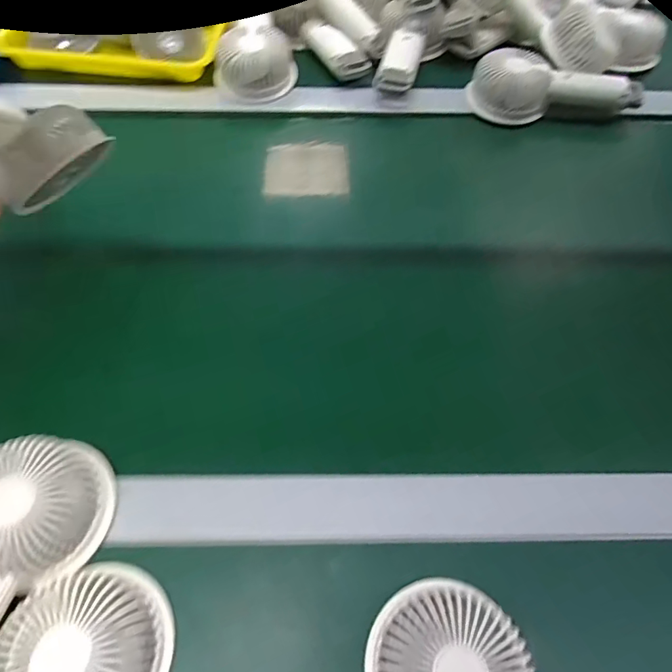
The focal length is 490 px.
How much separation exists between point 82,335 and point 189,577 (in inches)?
12.53

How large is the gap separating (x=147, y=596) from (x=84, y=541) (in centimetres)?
5.3

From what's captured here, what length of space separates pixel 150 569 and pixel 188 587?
0.087ft

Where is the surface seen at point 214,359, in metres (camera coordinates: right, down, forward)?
(-0.132, 0.025, 0.535)

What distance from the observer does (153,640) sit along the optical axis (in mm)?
278

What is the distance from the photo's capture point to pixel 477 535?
321 millimetres

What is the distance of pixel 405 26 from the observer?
22.48 inches

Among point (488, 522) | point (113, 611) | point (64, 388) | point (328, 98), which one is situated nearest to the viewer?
point (113, 611)

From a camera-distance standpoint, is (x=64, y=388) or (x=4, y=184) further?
(x=64, y=388)

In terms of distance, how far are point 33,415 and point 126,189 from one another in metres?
0.253

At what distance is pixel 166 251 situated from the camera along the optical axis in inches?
21.29

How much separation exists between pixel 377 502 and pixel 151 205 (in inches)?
15.89

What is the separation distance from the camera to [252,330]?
1.733 feet

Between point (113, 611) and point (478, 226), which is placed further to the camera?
point (478, 226)

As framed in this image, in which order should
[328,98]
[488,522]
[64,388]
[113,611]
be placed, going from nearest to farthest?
[113,611], [488,522], [64,388], [328,98]

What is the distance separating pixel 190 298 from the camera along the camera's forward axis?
0.539 meters

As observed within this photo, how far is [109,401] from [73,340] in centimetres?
7.4

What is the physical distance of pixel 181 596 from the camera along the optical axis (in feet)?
0.988

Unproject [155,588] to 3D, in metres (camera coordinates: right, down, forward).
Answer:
(-0.110, 0.153, 0.299)

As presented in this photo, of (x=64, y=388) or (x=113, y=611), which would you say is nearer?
(x=113, y=611)

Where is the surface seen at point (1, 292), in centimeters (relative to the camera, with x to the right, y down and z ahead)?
(-33.4, -4.4, 49.3)

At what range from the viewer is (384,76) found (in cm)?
53.7

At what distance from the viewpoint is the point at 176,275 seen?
21.22 inches
